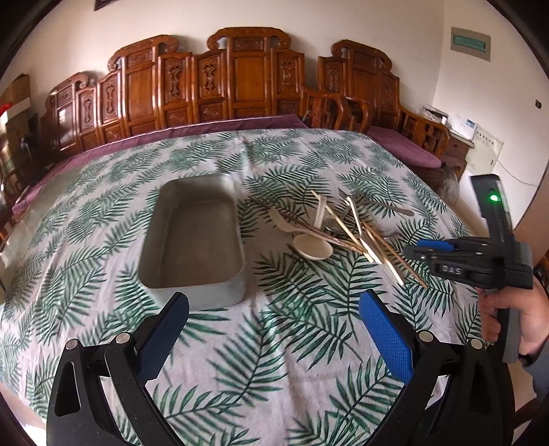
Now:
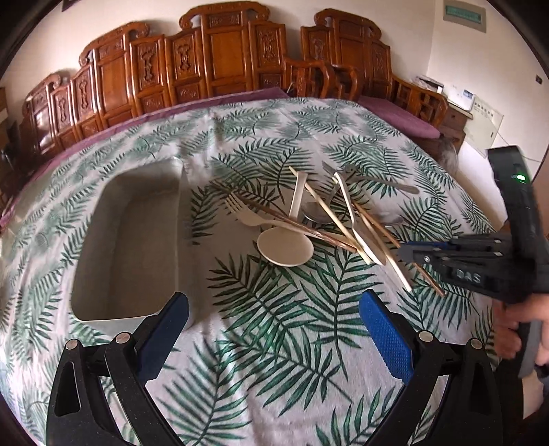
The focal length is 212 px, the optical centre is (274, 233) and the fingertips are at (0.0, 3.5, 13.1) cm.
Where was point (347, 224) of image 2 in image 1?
[356, 236]
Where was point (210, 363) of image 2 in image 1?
[256, 328]
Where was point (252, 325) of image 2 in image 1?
[288, 301]
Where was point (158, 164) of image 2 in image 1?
[208, 177]
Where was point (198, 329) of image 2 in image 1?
[246, 303]
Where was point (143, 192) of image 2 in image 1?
[190, 199]
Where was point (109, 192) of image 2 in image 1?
[164, 196]
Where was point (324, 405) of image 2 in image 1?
[341, 362]
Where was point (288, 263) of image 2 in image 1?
[316, 256]
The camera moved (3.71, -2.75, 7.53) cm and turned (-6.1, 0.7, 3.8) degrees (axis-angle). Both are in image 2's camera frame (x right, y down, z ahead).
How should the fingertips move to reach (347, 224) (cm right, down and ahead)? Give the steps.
In image 1: (356, 236)
Lens distortion: small
Corrected for the turn = (356, 236) rotated by (6.1, -0.7, -3.8) degrees = (353, 208)
Shift in y = 208 - 224 = -16 px
Pixels from centre = 208 - 233 = -25 px
Depth = (focal length * move down - pixels from centre * move ahead) / shift = (212 * (-2.75) - (-25) * 7.53) / (-16) = (-583 - (-188.25)) / (-16) = -394.75 / (-16) = 24.7 cm
Right of the camera: about 9.0 cm
Down from the camera: about -1.1 cm
Offset = (right, down, depth) - fingertips = (9.0, -1.1, 24.7) - (0.0, 3.5, 13.1) = (9.0, -4.6, 11.6) cm
Would closing now pinch that exact spot? no
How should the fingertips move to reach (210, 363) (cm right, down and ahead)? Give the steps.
In image 1: (256, 328)
Lens distortion: too large to triangulate
Depth by eye: about 14.6 cm
Right of the camera: about -5.3 cm
Down from the camera: about 10.8 cm
Offset = (right, down, depth) - fingertips = (-5.3, 10.8, 14.6) - (0.0, 3.5, 13.1) = (-5.3, 7.3, 1.5) cm
Would closing now pinch that exact spot? no
